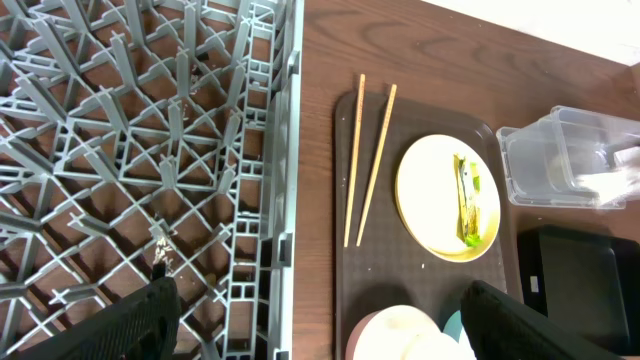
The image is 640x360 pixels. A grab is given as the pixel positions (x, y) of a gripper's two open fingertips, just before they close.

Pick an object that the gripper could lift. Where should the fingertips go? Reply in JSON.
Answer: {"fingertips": [[215, 127], [247, 132]]}

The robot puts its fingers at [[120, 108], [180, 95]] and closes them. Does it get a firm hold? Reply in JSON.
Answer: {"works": false, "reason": "finger_hits_object"}

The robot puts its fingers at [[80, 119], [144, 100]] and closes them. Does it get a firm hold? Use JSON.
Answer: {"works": true}

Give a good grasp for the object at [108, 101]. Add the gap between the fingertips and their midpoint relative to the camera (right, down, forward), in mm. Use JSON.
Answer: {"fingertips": [[97, 82], [129, 136]], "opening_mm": 59, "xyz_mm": [-192, -65, 296]}

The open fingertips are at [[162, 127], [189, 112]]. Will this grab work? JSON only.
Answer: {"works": true}

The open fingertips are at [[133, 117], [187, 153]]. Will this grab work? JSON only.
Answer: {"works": false, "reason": "misses"}

